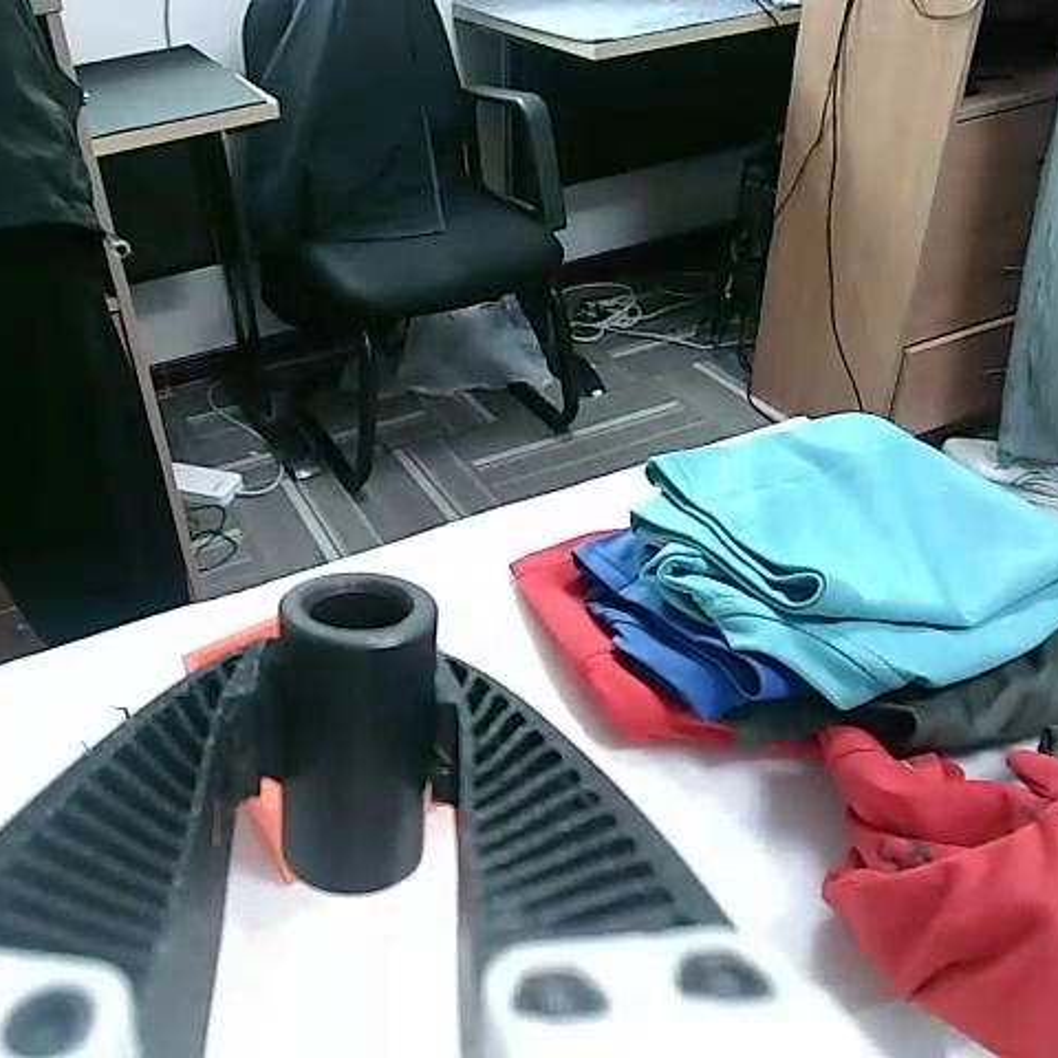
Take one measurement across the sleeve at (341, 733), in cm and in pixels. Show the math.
Physical size ~ 2.0 cm
Endpoints: (283, 730), (435, 738)
Apparent size = sqrt((435 - 283)**2 + (738 - 730)**2) = 152 px
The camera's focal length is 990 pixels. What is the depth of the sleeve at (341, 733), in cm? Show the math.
Depth = focal length * physical size / apparent size = 990 * 2.0 / 152 = 13.0 cm
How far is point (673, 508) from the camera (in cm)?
48.1
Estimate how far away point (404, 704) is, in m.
0.128
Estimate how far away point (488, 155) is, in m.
1.840
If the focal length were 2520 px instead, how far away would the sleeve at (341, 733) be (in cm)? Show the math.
Depth = focal length * physical size / apparent size = 2520 * 2.0 / 152 = 33.2 cm
